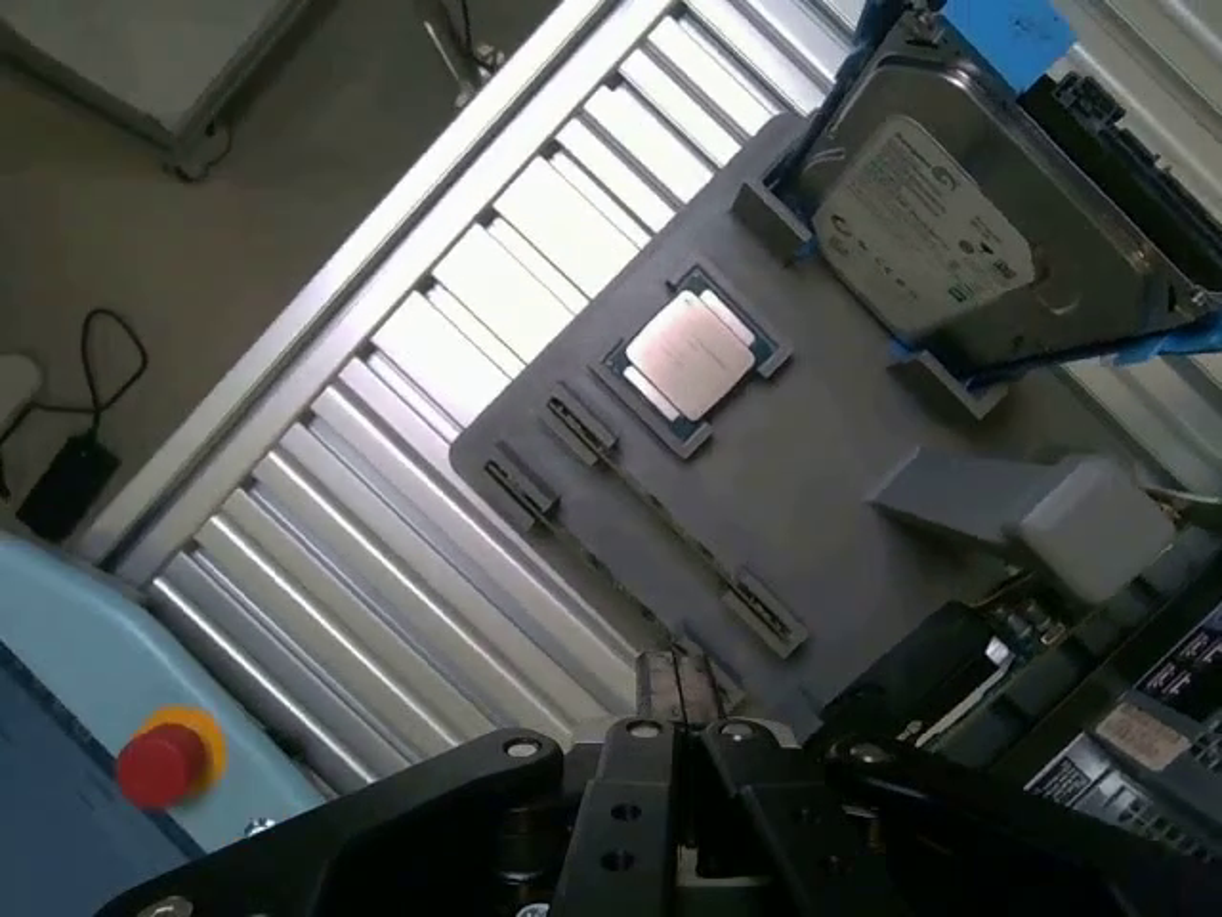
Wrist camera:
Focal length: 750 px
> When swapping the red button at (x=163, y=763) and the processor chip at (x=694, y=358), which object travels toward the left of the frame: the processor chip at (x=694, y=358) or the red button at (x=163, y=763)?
the processor chip
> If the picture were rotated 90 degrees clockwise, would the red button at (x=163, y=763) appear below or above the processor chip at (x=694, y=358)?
above
